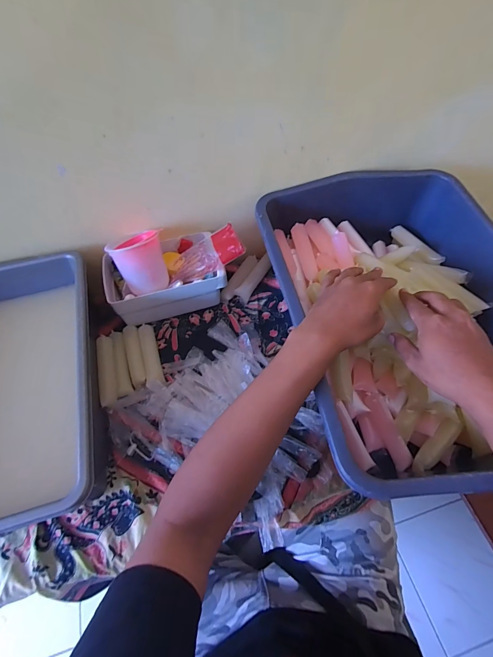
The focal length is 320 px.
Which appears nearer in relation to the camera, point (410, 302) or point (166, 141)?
point (410, 302)

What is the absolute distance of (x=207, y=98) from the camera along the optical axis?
41.9 cm

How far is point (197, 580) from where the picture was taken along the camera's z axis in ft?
0.942

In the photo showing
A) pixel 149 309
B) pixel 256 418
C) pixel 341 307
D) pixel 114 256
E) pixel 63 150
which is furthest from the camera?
pixel 149 309

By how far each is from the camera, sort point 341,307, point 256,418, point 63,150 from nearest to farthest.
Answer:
point 256,418 < point 341,307 < point 63,150

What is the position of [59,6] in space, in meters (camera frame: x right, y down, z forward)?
(-0.187, -0.323, 0.322)

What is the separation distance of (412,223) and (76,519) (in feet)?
2.419

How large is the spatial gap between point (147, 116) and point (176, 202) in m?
0.127

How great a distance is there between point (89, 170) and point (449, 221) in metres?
0.587

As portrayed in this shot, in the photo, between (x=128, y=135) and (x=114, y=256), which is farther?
(x=114, y=256)

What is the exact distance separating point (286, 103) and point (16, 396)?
617 mm

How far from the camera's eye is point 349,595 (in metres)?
0.463

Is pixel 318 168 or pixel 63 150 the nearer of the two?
pixel 63 150

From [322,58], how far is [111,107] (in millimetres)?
275

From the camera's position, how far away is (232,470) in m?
0.328

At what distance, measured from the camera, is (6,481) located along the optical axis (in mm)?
507

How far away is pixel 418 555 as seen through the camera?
0.932 metres

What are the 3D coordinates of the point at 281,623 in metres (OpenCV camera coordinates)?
(0.046, 0.386, 0.421)

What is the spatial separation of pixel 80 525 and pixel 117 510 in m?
0.048

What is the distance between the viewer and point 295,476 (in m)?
0.444

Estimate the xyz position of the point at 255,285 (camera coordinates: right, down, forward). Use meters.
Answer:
(0.017, -0.082, 0.615)

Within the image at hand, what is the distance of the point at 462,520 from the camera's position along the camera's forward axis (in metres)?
0.914

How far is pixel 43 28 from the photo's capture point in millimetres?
331
